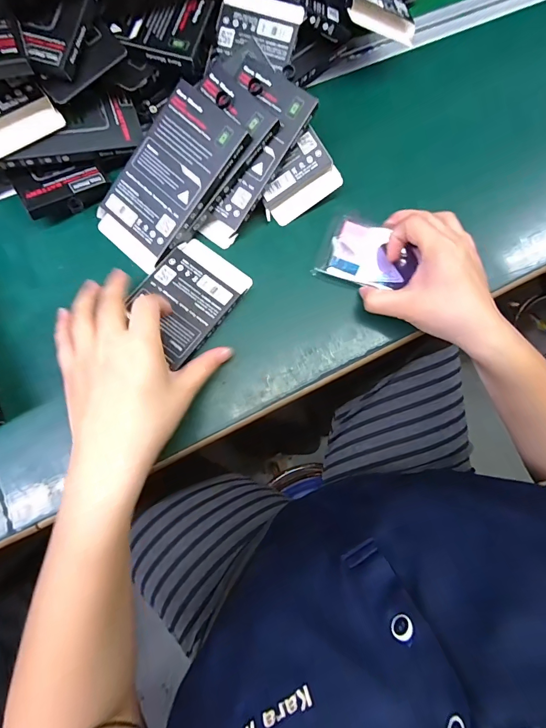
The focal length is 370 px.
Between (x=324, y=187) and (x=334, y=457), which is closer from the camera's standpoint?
(x=324, y=187)

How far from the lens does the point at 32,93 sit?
1.005ft

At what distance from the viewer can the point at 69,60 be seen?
287 mm

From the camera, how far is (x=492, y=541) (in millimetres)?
231

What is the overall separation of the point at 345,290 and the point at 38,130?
310 millimetres

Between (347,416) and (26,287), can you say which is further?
(347,416)

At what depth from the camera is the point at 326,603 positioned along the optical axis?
0.243m

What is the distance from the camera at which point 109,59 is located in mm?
308

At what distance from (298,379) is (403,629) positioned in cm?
18.6

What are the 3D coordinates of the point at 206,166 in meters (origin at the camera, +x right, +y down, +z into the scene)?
(-0.057, -0.171, 0.307)

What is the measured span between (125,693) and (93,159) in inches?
17.57

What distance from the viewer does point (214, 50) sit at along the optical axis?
0.329 meters

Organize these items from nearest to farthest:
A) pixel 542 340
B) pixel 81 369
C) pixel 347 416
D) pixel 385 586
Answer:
pixel 385 586
pixel 81 369
pixel 347 416
pixel 542 340

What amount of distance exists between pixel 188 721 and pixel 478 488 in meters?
0.247

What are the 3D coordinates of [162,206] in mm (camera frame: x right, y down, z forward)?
(-99, -142, 324)

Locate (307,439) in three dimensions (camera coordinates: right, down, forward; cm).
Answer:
(9.5, 20.1, 102.6)

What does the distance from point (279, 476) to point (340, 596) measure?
2.352 ft

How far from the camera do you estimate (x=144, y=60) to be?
329mm

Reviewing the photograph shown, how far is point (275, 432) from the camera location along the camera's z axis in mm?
1007

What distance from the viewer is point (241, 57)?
314 mm

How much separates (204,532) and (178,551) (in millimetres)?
38

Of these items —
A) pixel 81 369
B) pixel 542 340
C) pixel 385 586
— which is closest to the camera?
pixel 385 586
